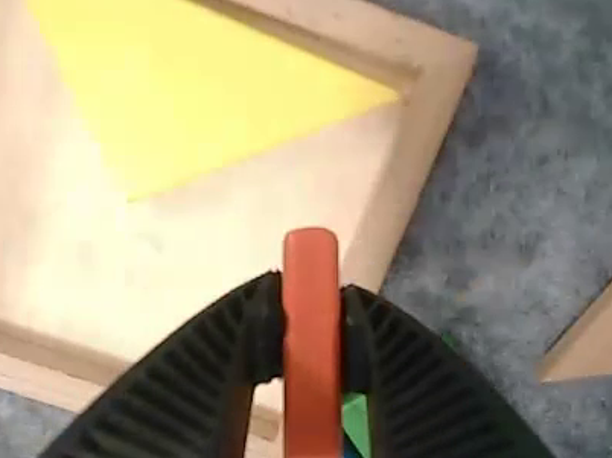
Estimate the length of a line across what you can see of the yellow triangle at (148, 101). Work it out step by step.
Actual span ≈ 4.5 cm
Opposite edges: (116, 174), (194, 1)
Span in the image = √((194 − 116)² + (174 − 1)²) = 190 px
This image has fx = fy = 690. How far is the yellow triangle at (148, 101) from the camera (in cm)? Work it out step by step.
Depth = focal length × actual span ÷ span in the image = 690 × 4.5 ÷ 190 = 16.3 cm
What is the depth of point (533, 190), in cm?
16.8
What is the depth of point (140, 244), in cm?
17.5
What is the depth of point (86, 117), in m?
0.161
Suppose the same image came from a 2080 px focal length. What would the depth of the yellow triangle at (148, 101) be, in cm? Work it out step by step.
Depth = focal length × actual span ÷ span in the image = 2080 × 4.5 ÷ 190 = 49.3 cm
